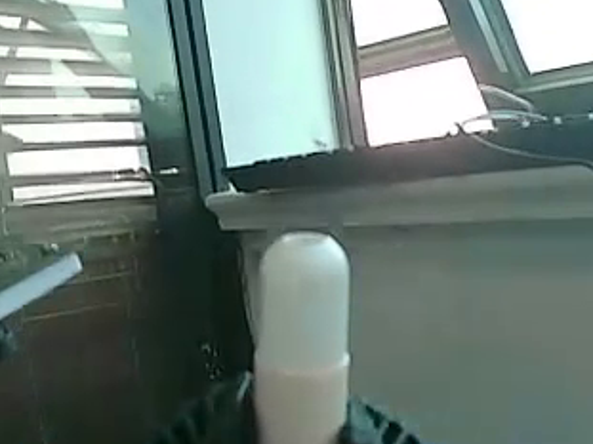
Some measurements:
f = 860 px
Input: Depth to point [548, 233], please. Report lengths in cm.
Output: 49.3 cm
Input: Please tell me the depth of point [298, 288] as seen from the camera. Report lengths in cm.
Output: 11.6 cm
Input: nearer the camera? point [311, 216] or point [374, 101]
Output: point [311, 216]
